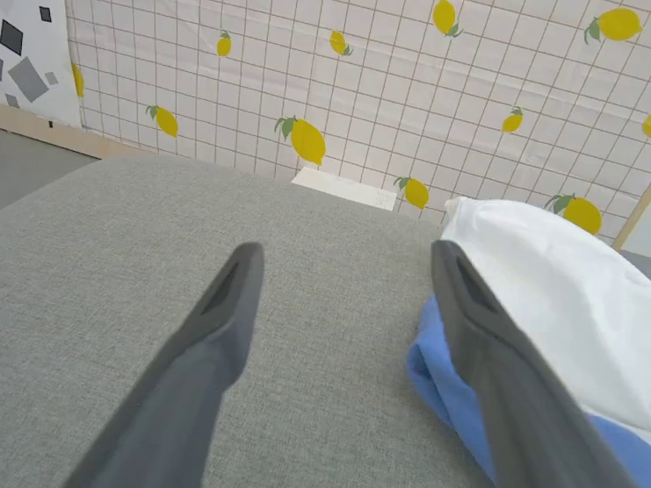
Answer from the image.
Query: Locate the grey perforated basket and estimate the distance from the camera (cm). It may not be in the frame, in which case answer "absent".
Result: absent
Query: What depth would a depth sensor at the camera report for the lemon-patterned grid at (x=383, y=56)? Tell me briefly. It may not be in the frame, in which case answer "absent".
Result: Close to 81.7 cm.
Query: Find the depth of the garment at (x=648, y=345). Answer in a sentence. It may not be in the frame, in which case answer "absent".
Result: That's 26.1 cm.
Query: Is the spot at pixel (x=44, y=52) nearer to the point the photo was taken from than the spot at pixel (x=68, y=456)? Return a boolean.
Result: false
